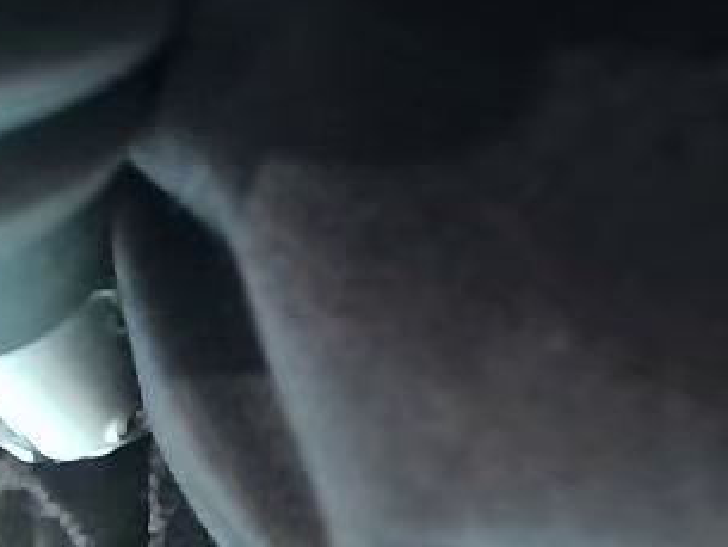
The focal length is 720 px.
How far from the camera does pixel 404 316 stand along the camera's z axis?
6.0 cm

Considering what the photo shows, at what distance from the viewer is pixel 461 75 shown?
5.8 centimetres

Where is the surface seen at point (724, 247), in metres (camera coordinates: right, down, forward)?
(0.030, -0.002, 0.062)

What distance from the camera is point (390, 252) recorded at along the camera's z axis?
61mm

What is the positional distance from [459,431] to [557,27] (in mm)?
32

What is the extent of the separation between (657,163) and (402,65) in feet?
0.071

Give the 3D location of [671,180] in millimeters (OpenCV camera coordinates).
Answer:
(25, -7, 60)

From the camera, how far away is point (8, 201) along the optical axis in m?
0.071

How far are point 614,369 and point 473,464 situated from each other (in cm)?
1.4

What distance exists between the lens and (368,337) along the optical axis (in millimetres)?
62

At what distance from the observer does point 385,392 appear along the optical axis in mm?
62

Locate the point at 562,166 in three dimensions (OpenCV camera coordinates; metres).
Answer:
(0.015, -0.008, 0.055)

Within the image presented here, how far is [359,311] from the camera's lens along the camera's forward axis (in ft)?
0.205

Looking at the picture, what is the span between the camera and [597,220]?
0.175 ft

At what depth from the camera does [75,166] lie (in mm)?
72

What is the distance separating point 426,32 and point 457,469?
0.117ft
